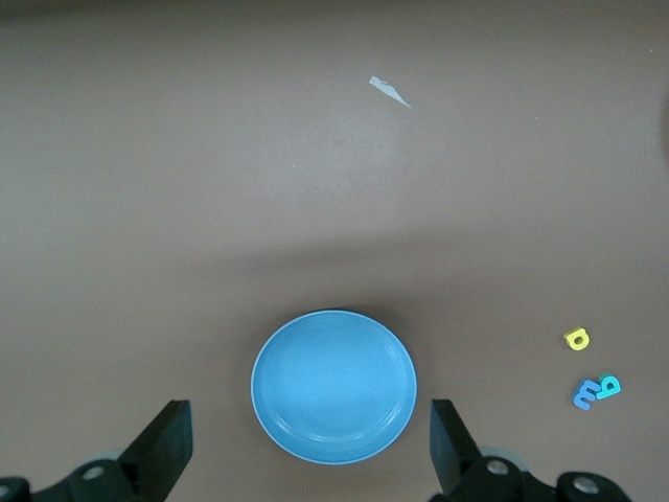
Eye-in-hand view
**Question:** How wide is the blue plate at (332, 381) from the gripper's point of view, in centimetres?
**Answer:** 20.0 centimeters.

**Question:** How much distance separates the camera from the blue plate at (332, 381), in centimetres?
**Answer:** 50.6 centimeters.

